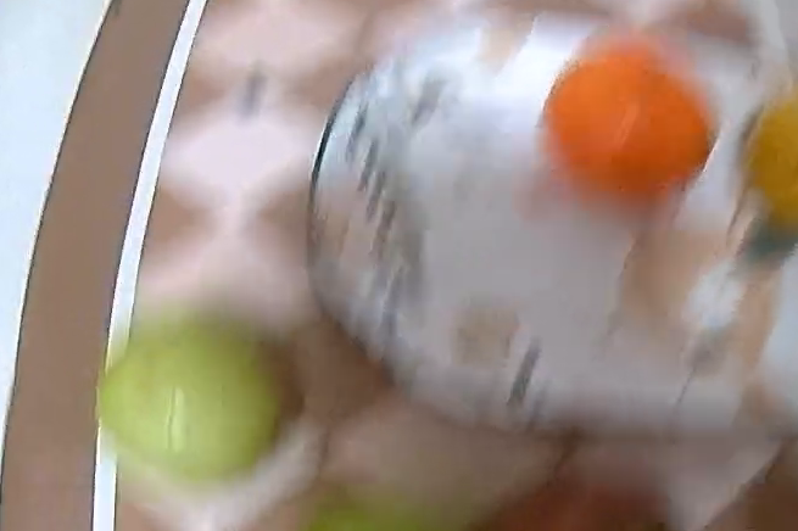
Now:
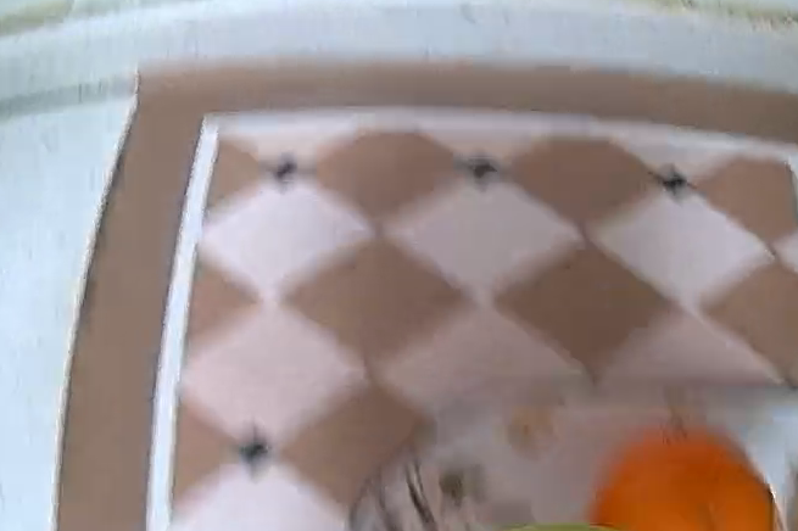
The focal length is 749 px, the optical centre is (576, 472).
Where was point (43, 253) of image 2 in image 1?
out of view
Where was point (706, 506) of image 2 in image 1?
[656, 103]
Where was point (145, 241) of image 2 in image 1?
out of view
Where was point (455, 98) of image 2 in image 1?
out of view
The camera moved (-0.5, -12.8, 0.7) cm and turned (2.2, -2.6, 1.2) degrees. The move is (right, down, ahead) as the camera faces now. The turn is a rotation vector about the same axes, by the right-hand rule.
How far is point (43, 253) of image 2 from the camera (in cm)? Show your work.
Match in image 1: out of view, so can't triangulate
Depth ≈ 25.5 cm
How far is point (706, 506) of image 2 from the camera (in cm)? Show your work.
Match in image 1: (656, 103)
Lens distortion: too large to triangulate
Depth ≈ 22.7 cm
